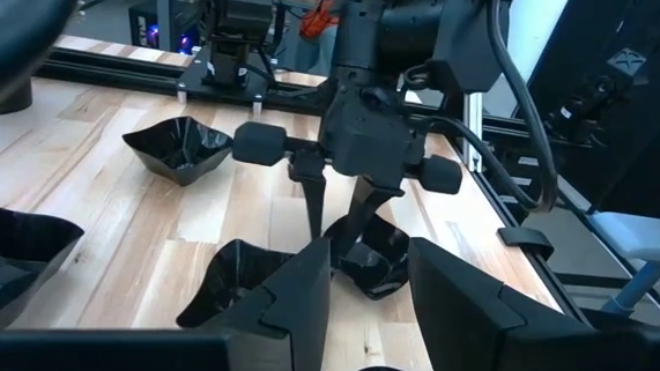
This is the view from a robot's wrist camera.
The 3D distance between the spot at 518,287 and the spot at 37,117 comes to 21.6 in.
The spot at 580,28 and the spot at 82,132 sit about 105.3 in from each other.
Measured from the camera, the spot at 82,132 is 16.8 in away.
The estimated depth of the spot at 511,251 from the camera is 15.2 in.
